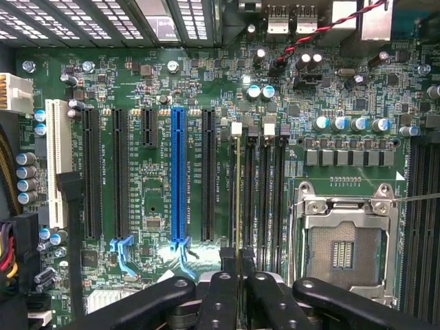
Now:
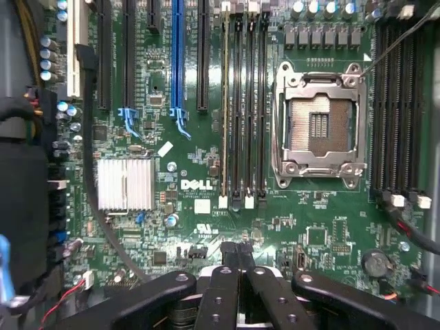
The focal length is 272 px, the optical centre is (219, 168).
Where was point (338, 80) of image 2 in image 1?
[366, 204]
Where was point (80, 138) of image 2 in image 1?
[67, 265]
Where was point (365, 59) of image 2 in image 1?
[397, 178]
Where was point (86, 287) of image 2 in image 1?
out of view
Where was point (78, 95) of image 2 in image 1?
[61, 226]
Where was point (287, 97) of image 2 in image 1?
[306, 226]
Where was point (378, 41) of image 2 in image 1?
[413, 160]
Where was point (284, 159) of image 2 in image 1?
hidden
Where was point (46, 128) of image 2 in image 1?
[26, 264]
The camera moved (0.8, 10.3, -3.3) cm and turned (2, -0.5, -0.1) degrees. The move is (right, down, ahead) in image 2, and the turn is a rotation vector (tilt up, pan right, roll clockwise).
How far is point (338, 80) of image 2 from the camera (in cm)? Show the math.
Match in image 1: (366, 204)
Lens distortion: small
Corrected for the turn = (366, 204) rotated by (-2, 0.5, 0.1) degrees = (370, 214)
Shift in y = 214 - 80 = 134 px
Pixels from centre = 214 - 168 = 46 px
Depth = (focal length * move down - pixels from centre * move ahead) / shift = (272 * 10.3 - 46 * (-3.3)) / 134 = (2801.6 - (-151.8)) / 134 = 2953.4 / 134 = 22.0 cm
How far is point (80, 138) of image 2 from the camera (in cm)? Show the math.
Match in image 1: (67, 265)
Lens distortion: small
Corrected for the turn = (67, 265) rotated by (-2, 0.5, 0.1) degrees = (68, 275)
Shift in y = 275 - 138 = 137 px
Pixels from centre = 275 - 168 = 107 px
Depth = (focal length * move down - pixels from centre * move ahead) / shift = (272 * 10.3 - 107 * (-3.3)) / 137 = (2801.6 - (-353.1)) / 137 = 3154.7 / 137 = 23.0 cm
